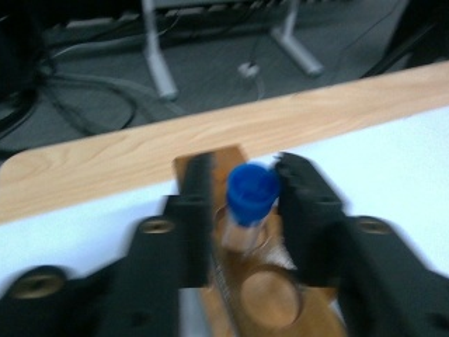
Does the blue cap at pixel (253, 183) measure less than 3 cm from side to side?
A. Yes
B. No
A
